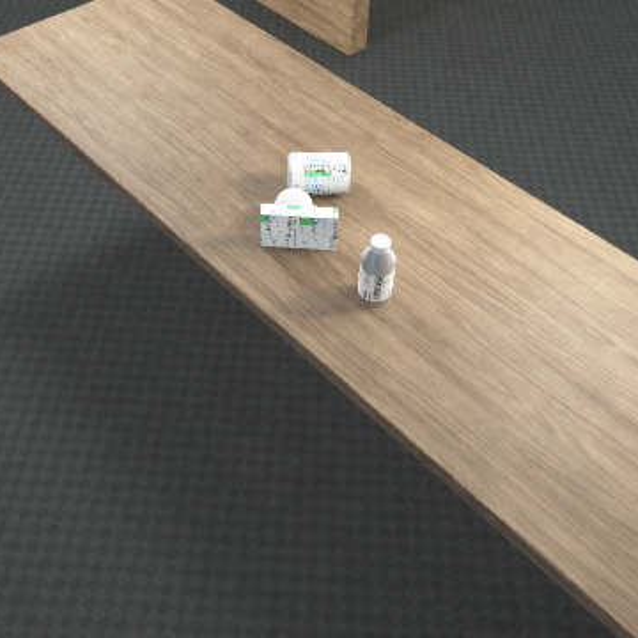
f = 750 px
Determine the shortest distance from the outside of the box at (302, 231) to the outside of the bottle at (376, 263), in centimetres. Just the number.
9.0
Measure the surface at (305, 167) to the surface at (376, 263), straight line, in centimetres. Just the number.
28.2
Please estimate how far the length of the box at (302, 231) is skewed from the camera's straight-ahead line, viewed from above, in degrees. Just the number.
89
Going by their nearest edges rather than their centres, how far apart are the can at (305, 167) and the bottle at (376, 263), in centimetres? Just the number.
20.1
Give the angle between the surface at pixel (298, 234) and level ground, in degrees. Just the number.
90
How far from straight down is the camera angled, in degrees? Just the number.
40
